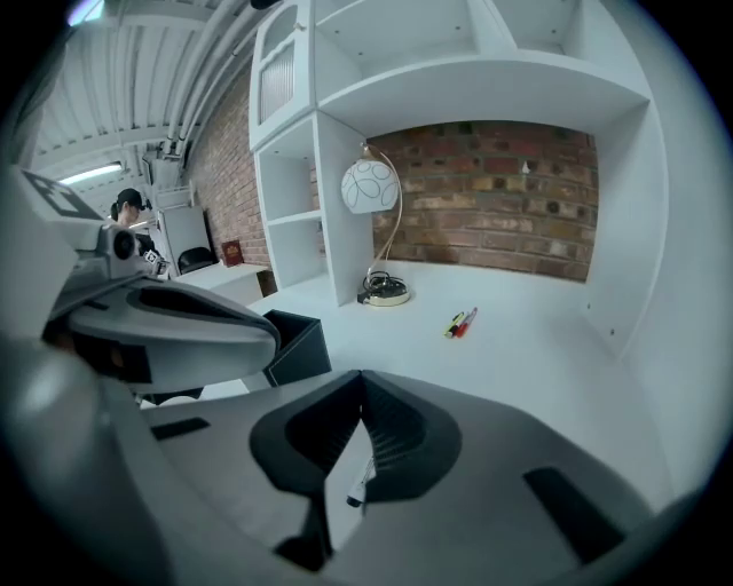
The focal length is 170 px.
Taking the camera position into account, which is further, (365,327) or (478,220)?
(478,220)

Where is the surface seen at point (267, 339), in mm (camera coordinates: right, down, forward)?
(-51, 28, 80)

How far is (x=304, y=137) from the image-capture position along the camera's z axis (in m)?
0.389

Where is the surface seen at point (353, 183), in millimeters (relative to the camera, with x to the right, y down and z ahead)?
(-26, -212, 330)

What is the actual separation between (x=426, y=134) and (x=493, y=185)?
0.867 feet

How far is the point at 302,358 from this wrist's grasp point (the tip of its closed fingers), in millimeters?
92

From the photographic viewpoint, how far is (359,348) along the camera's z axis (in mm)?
312

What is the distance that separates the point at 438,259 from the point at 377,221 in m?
0.267

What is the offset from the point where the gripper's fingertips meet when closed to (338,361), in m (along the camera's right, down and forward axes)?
(-0.040, 0.078, 0.177)

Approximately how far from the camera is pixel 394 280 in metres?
0.505

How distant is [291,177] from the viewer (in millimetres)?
544

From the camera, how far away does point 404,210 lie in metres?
0.572

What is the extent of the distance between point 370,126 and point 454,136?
0.842 ft

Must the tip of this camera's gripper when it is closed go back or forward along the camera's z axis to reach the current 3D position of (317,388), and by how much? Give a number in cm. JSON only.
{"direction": "back", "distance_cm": 2.9}

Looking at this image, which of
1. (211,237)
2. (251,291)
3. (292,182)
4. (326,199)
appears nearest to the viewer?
(326,199)

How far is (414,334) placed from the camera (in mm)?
338

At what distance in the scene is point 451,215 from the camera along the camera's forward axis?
0.501 meters

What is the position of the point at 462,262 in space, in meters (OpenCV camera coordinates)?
(0.325, -0.077, 0.536)

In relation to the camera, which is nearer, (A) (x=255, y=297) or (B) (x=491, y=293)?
(B) (x=491, y=293)

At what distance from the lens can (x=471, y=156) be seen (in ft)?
1.309

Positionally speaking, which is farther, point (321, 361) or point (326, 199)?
point (326, 199)

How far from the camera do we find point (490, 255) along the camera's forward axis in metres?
0.480

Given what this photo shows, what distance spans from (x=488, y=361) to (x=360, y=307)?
1.050 feet

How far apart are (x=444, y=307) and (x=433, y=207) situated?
12.96 inches

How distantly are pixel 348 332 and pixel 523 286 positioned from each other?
49.7cm

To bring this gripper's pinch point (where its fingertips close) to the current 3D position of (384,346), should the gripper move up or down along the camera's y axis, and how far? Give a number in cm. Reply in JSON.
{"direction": "down", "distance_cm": 6.1}

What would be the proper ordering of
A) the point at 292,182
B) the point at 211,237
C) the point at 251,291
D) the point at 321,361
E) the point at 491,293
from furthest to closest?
the point at 211,237, the point at 251,291, the point at 292,182, the point at 491,293, the point at 321,361
